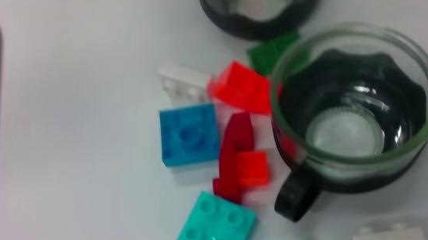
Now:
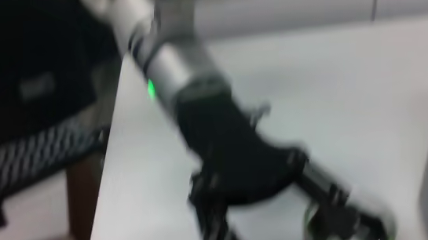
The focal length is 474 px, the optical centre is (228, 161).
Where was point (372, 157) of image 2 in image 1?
out of view
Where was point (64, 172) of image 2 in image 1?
out of view
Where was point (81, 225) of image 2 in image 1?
hidden
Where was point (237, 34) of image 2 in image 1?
out of view
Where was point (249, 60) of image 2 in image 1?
out of view
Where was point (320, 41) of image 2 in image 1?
out of view
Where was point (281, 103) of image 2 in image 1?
out of view
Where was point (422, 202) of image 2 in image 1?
out of view
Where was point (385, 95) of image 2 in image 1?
out of view
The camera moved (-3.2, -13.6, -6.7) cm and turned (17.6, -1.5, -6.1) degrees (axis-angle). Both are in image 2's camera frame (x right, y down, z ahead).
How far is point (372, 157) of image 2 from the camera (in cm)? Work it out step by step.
Same point in image 1: out of view, so can't triangulate
Depth ≈ 51.0 cm
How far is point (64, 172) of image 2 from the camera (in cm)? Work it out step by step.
Same point in image 1: out of view, so can't triangulate
Depth ≈ 83.9 cm
